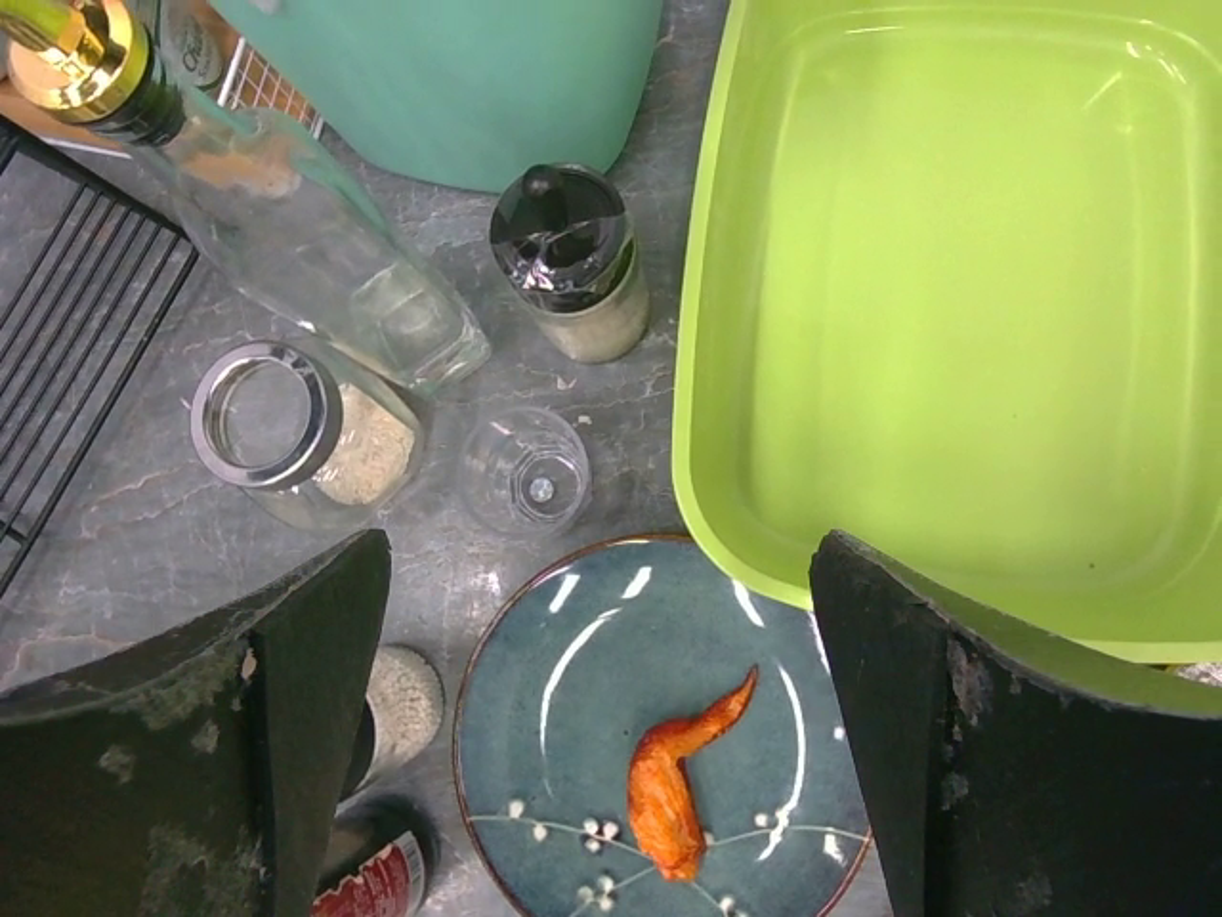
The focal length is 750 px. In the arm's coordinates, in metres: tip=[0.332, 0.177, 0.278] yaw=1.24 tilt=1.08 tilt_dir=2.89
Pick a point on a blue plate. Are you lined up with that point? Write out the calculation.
Blue plate: pixel (625, 639)
Going straight down, the gripper lands at: (674, 582)
Error right in the image ≈ -0.028 m
Error up in the image ≈ -0.029 m
Image right, in the arm's axes = (cos(yaw), sin(yaw)) = (cos(1.24), sin(1.24)) = (0.325, 0.946)
Image up, in the arm's axes = (-sin(yaw), cos(yaw)) = (-0.946, 0.325)
Move = error right × image right + error up × image up = -0.028 × (0.325, 0.946) + (-0.029) × (-0.946, 0.325) = (0.018, -0.036) m
Target = tip + move = (0.332, 0.177) + (0.018, -0.036) = (0.350, 0.141) m
Distance to move = √(0.018² + (-0.036)²) = 0.040 m
Lined up (within 0.02 m)? 0.040 ≥ 0.02, so no
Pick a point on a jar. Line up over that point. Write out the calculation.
Jar: pixel (294, 425)
Going straight down, the gripper lands at: (674, 582)
Error right in the image ≈ -0.164 m
Error up in the image ≈ 0.072 m
Image right, in the arm's axes = (cos(yaw), sin(yaw)) = (cos(1.24), sin(1.24)) = (0.325, 0.946)
Image up, in the arm's axes = (-sin(yaw), cos(yaw)) = (-0.946, 0.325)
Move = error right × image right + error up × image up = -0.164 × (0.325, 0.946) + 0.072 × (-0.946, 0.325) = (-0.121, -0.132) m
Target = tip + move = (0.332, 0.177) + (-0.121, -0.132) = (0.211, 0.045) m
Distance to move = √((-0.121)² + (-0.132)²) = 0.179 m
Lined up already (within 0.02 m)? 0.179 ≥ 0.02, so no
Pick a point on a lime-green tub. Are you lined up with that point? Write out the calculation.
Lime-green tub: pixel (951, 325)
Going straight down, the gripper lands at: (674, 582)
Error right in the image ≈ 0.154 m
Error up in the image ≈ 0.134 m
Image right, in the arm's axes = (cos(yaw), sin(yaw)) = (cos(1.24), sin(1.24)) = (0.325, 0.946)
Image up, in the arm's axes = (-sin(yaw), cos(yaw)) = (-0.946, 0.325)
Move = error right × image right + error up × image up = 0.154 × (0.325, 0.946) + 0.134 × (-0.946, 0.325) = (-0.077, 0.189) m
Target = tip + move = (0.332, 0.177) + (-0.077, 0.189) = (0.255, 0.366) m
Distance to move = √((-0.077)² + 0.189²) = 0.204 m
Lined up (within 0.02 m)? 0.204 ≥ 0.02, so no
